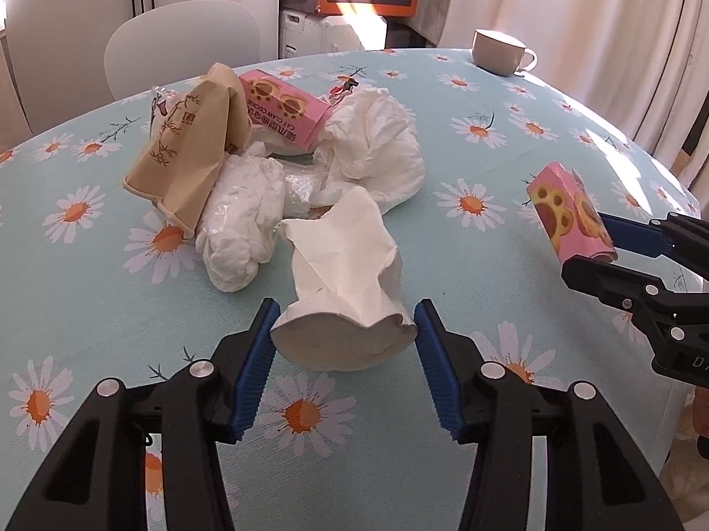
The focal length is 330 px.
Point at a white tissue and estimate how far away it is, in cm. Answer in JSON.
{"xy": [350, 319], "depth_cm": 9.6}
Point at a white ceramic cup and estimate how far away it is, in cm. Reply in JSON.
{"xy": [496, 52], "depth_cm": 47.7}
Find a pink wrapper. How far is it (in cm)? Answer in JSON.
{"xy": [576, 230], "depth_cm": 13.8}
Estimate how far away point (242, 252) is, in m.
0.138
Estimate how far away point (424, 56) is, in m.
0.517
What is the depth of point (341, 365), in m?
0.119
